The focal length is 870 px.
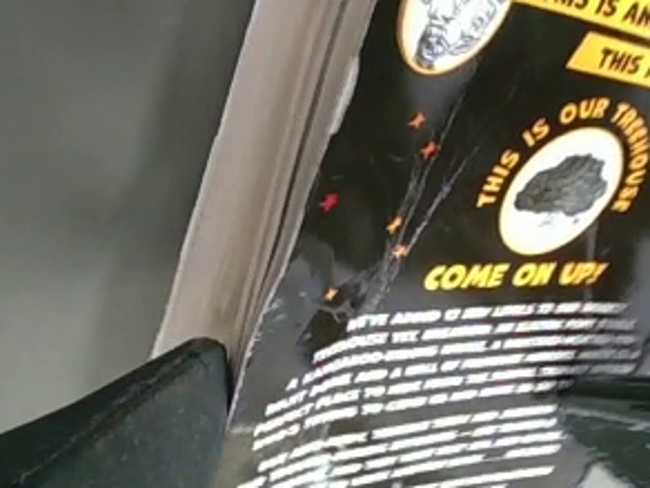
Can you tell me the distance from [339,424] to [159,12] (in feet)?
0.284

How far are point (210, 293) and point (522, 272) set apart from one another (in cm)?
6.3

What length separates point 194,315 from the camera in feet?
0.594

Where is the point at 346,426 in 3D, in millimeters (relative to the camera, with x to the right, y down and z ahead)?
(5, 38, 181)

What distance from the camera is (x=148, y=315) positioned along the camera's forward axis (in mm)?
180

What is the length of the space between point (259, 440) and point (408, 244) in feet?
0.157

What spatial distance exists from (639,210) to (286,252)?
8.2 cm

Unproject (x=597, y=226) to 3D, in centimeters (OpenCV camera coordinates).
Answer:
(5.8, -0.4, 17.8)

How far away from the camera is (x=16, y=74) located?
14.4 centimetres

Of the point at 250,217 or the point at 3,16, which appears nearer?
the point at 3,16

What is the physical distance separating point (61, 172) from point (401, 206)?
0.058m

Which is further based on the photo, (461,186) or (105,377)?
(105,377)

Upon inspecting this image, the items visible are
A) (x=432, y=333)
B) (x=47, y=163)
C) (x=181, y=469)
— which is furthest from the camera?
(x=432, y=333)

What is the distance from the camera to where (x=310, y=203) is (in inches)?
5.68

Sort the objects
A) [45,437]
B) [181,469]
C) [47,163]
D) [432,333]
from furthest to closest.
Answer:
[432,333], [47,163], [181,469], [45,437]

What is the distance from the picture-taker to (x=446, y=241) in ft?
0.533

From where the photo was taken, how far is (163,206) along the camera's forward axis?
0.166m

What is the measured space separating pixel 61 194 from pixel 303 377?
5.4 cm

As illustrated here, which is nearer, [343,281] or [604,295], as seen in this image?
[343,281]

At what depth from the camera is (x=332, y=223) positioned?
5.85 inches

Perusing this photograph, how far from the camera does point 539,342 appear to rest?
0.633 feet

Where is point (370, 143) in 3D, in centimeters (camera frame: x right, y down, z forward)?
(0.8, -1.6, 14.3)

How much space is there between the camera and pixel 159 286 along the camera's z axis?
0.579ft
